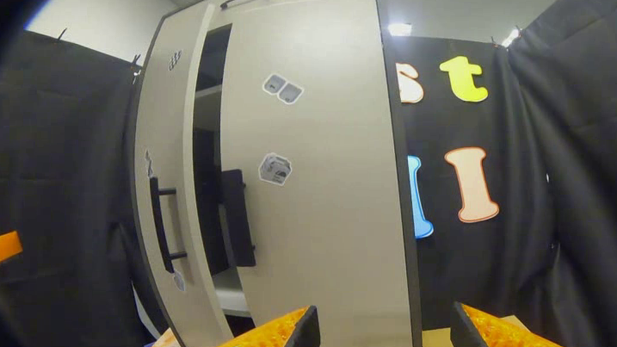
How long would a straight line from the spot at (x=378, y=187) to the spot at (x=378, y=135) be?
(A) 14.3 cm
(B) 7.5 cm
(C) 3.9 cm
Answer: (B)
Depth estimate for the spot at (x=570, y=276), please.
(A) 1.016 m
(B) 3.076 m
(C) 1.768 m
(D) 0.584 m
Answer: (D)
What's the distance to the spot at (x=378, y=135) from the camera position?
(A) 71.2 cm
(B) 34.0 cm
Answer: (B)
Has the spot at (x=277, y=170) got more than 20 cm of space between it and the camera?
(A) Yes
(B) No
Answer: (A)
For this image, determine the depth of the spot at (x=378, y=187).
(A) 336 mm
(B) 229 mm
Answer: (A)
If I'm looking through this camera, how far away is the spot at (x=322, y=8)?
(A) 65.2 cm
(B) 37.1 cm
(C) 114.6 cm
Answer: (B)
